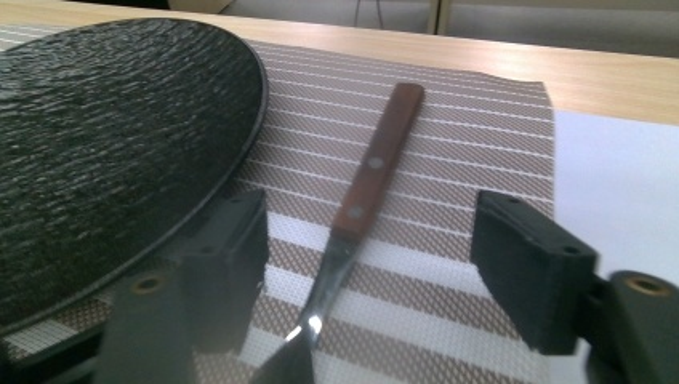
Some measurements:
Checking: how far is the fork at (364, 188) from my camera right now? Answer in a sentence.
In camera coordinates, the fork at (364, 188) has a depth of 14.1 cm.
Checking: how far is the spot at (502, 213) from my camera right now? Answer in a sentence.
Measured from the camera, the spot at (502, 213) is 8.4 cm away.
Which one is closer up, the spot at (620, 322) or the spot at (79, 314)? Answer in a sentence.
Between the spot at (620, 322) and the spot at (79, 314), the one that comes first in depth is the spot at (620, 322).
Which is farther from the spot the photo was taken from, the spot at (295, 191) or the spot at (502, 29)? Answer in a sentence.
Between the spot at (295, 191) and the spot at (502, 29), the object deeper in the scene is the spot at (502, 29).
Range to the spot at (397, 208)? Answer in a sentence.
Seen from the camera, the spot at (397, 208) lies at a depth of 14.2 cm.
